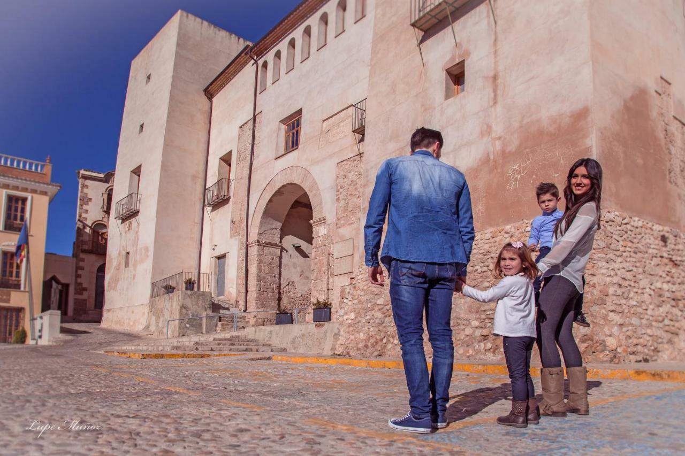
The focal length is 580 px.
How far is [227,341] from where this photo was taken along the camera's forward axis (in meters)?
14.2

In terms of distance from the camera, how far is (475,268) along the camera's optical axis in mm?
10109

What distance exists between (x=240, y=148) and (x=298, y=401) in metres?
17.0

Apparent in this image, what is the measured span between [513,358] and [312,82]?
14655mm

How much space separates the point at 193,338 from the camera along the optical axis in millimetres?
14875

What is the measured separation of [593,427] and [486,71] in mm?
8672

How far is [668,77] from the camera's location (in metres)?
10.4

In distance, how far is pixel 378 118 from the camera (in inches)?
516

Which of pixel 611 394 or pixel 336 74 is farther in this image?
pixel 336 74

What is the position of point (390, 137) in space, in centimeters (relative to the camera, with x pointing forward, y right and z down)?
(1259, 105, -197)

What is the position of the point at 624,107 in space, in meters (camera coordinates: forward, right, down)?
(9.20, 4.47, -1.91)

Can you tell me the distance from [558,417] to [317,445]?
167cm

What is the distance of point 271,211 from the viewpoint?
60.5ft

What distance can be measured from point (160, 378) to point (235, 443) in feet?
10.8

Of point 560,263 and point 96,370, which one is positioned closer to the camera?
point 560,263

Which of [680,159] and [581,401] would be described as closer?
[581,401]

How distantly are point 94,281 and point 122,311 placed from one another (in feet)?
35.9

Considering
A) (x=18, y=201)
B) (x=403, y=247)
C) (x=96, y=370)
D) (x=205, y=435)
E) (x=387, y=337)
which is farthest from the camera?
(x=18, y=201)

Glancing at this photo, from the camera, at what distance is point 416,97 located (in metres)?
12.1

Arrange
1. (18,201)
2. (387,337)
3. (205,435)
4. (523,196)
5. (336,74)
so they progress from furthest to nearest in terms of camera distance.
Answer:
(18,201) → (336,74) → (387,337) → (523,196) → (205,435)

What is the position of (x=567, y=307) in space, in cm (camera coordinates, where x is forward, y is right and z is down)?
(366, 142, 50)

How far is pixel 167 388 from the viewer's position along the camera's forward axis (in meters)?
4.51

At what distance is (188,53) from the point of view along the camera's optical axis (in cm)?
2291
